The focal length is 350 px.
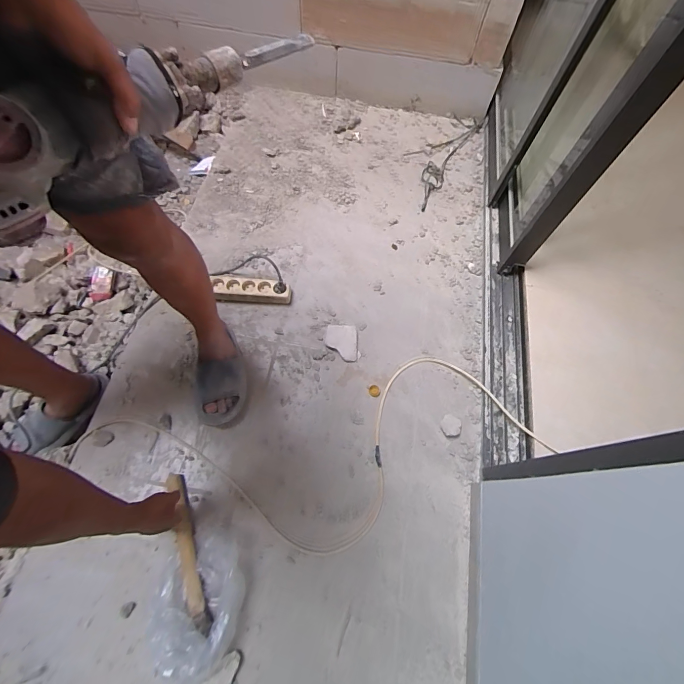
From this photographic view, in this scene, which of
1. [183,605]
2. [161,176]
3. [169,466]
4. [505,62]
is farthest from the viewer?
[505,62]

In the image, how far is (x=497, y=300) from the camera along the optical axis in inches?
41.04

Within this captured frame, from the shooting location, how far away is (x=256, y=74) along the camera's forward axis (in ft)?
4.624

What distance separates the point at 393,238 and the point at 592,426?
0.759 metres

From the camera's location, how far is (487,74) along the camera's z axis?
125.0 cm

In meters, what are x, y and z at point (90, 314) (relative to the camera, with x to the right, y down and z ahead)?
(-0.787, -0.086, 1.092)

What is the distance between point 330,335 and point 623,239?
3.238 ft

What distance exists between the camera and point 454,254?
3.677 feet

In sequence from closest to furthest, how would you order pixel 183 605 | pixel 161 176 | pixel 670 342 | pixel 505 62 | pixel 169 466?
pixel 161 176 → pixel 183 605 → pixel 169 466 → pixel 670 342 → pixel 505 62

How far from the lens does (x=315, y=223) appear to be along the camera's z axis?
1154mm

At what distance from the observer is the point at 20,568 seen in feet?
2.558

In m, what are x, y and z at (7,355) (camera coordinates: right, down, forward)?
(-0.688, 0.029, 0.719)

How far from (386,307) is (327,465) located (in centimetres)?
47.2

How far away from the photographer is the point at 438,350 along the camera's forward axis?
0.981m

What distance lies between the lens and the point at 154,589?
0.712 metres

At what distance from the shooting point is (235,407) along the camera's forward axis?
864 millimetres

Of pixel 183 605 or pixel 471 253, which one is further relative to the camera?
pixel 471 253

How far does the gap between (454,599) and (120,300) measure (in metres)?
1.204

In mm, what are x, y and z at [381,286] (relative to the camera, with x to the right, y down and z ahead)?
(119, -168, 1058)

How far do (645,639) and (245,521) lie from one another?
1.070 m

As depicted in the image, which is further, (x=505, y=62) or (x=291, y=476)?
(x=505, y=62)

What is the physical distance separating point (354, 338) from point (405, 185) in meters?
0.640

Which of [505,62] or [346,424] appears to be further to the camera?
[505,62]
